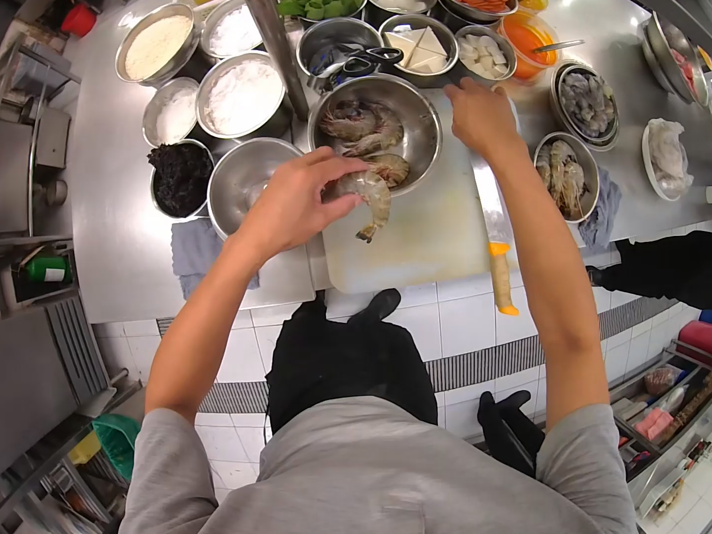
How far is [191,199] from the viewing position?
426mm

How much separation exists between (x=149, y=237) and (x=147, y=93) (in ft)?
1.071

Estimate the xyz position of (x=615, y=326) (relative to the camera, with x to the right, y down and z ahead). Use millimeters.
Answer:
(1751, 424, 1488)

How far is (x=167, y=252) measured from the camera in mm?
520

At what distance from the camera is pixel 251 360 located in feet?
4.583

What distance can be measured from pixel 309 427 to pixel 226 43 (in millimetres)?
642

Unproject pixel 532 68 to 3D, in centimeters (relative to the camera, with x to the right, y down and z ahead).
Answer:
(38.0, -43.2, 47.8)

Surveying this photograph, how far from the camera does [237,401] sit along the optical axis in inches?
54.49

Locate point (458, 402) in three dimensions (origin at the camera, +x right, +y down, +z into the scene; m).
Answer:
(0.545, 0.731, 1.465)

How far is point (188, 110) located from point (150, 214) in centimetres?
21.9

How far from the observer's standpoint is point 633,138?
1.710 ft

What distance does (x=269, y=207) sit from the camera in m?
0.280

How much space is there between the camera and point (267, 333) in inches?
54.92

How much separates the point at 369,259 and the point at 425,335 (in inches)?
39.75

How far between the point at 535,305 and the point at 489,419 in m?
1.330

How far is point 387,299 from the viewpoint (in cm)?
133.5

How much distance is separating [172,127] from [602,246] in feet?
3.058

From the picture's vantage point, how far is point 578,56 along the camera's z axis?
1.520ft

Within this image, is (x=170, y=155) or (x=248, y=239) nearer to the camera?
(x=248, y=239)
